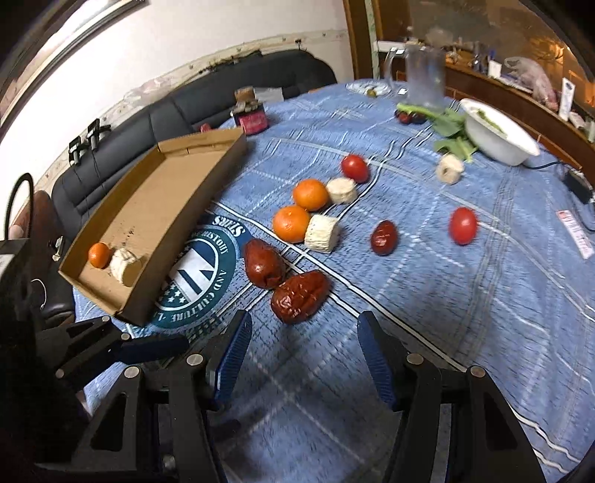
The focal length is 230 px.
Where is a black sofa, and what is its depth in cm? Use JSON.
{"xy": [123, 148], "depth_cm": 78.9}
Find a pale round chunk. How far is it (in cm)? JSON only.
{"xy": [125, 265], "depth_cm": 17.8}
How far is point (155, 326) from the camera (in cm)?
17.0
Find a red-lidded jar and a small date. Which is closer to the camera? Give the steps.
Red-lidded jar: at (251, 118), depth ≈ 34.0 cm
Small date: at (384, 238), depth ≈ 16.9 cm
Compare the depths: 16.9 < 34.0
Answer: small date
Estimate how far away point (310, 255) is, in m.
0.190
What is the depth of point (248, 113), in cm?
33.2
